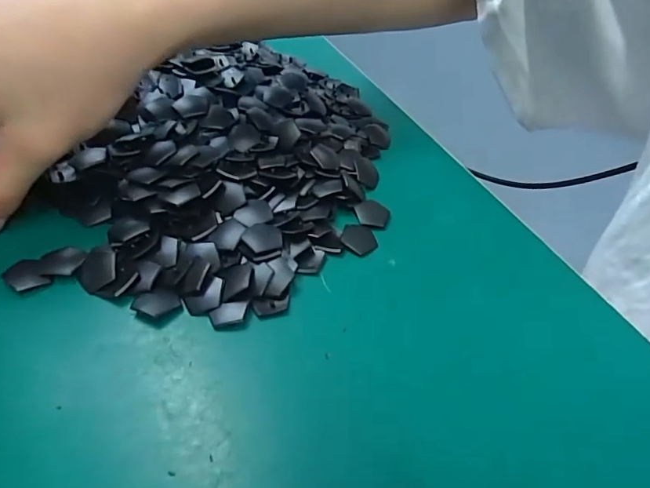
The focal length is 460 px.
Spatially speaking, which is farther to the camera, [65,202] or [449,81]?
[449,81]

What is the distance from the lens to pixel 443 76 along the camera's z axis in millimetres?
415

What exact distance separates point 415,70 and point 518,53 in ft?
0.48

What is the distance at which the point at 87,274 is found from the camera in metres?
0.21

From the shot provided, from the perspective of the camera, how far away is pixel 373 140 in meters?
0.29

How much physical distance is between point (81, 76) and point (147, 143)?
0.172 feet

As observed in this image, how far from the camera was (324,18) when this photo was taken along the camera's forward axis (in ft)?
0.90

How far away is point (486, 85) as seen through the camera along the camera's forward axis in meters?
0.42

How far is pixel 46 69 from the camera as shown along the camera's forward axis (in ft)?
0.62

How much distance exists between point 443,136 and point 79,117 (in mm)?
334

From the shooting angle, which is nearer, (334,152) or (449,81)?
(334,152)

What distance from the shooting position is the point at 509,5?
25.7 centimetres

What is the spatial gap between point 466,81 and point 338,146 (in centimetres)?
20.8

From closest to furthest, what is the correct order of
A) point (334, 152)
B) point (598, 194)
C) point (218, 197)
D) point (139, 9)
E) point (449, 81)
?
1. point (139, 9)
2. point (218, 197)
3. point (334, 152)
4. point (598, 194)
5. point (449, 81)

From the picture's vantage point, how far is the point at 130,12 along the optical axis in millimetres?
204

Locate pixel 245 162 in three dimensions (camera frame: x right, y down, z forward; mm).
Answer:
(-41, -43, 244)

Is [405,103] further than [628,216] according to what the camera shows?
Yes

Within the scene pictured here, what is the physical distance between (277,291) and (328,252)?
3.5cm

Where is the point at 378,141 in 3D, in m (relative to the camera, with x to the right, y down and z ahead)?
(0.035, -0.066, 0.294)

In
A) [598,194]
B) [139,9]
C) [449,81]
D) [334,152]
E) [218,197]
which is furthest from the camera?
[449,81]

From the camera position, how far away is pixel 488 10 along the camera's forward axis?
0.880 ft

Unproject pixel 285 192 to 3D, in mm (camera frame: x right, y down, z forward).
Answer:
(-20, -27, 245)
